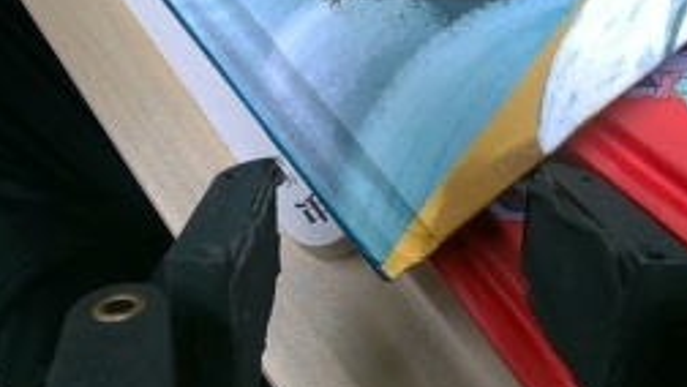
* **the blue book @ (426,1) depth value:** 10 centimetres
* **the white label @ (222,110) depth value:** 15 centimetres
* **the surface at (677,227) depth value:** 10 centimetres
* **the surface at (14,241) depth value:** 21 centimetres
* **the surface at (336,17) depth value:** 10 centimetres
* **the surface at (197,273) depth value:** 7 centimetres
